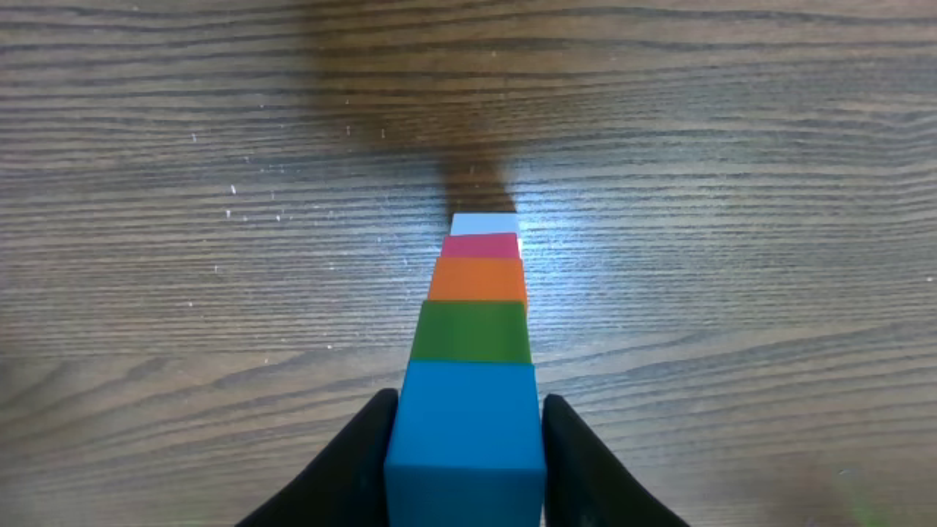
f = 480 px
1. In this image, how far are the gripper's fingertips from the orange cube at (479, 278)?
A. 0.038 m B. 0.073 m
A
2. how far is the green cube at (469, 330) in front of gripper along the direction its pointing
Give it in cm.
1.1 cm
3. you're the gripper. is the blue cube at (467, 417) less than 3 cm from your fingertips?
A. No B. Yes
B
